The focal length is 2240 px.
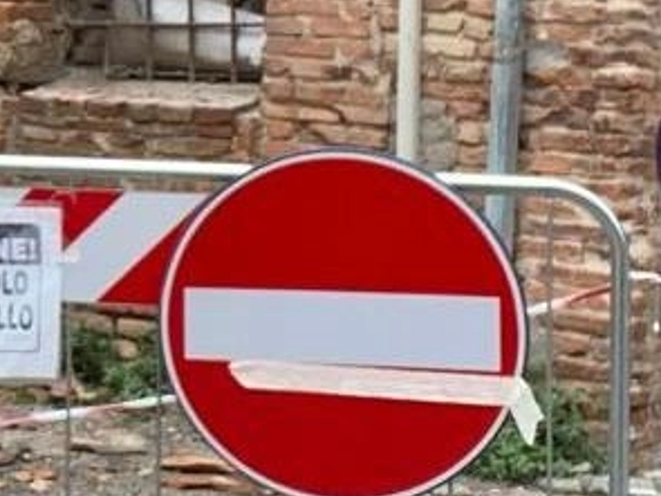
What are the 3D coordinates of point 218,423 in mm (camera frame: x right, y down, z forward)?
(-215, 335, 4312)

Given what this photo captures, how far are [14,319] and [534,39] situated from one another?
323cm

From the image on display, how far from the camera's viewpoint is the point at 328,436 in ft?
13.9

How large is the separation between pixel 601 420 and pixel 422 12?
60.5 inches

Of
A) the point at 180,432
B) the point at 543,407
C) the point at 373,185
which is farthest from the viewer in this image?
the point at 180,432

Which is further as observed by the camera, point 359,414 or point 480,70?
point 480,70

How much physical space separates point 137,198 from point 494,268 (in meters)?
0.80

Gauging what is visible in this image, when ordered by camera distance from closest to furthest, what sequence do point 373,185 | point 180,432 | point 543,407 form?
point 373,185 < point 543,407 < point 180,432

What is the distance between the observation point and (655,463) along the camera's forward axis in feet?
24.5

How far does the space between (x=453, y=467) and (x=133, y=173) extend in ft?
3.03

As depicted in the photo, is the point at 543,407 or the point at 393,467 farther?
the point at 543,407

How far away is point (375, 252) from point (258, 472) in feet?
1.60

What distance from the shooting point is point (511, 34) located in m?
7.46

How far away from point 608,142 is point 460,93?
1.89ft

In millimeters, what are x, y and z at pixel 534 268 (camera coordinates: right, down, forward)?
(669, 66, 7347)

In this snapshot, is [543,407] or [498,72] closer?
[543,407]

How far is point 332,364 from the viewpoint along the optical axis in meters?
4.21

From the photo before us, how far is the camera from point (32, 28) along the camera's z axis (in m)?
9.26

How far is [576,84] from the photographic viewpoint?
7.45 meters

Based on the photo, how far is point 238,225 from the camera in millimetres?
4270

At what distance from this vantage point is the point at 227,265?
14.1 ft

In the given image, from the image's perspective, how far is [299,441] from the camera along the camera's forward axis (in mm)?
4270

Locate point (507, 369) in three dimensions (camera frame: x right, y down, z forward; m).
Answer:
(0.33, 0.22, 4.14)
